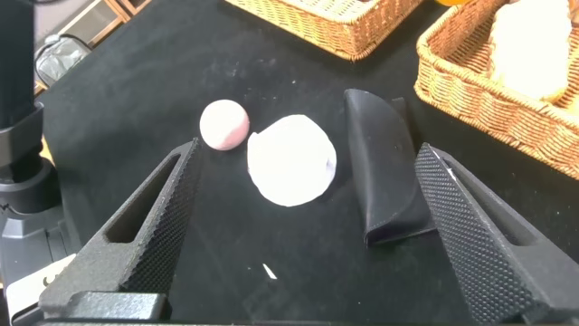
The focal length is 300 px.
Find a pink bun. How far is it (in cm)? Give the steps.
Pixel: (223, 124)
Edge pixels: (199, 125), (249, 125)
Apparent size = 249 - 199 = 50 px
Real size: about 6.7 cm
Distance from the camera = focal length * real size / apparent size = 300 * 6.7 / 50 = 40.2 cm
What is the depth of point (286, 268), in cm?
31.1
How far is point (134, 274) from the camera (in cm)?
7.2
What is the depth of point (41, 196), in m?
0.494
